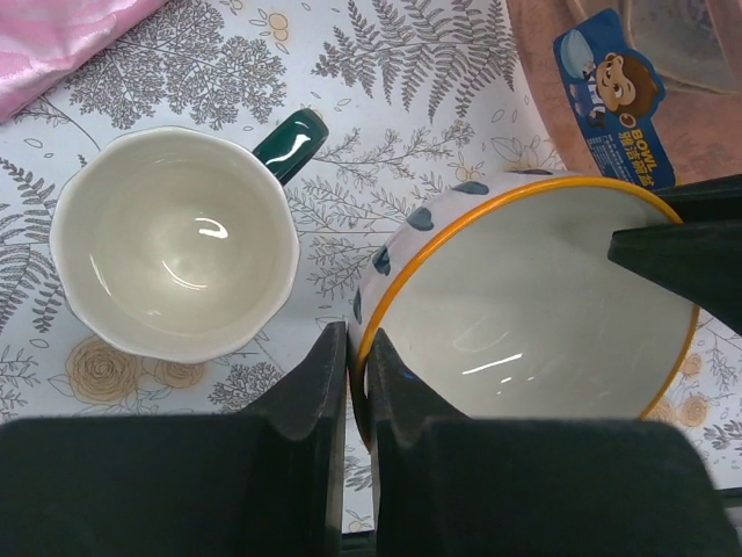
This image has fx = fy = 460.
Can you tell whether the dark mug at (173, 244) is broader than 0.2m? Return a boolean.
False
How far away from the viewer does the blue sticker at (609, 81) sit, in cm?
23.9cm.
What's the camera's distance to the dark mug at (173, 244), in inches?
10.0in.
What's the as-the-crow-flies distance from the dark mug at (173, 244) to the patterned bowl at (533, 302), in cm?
19.1cm.
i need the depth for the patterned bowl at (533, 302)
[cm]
16.7cm.
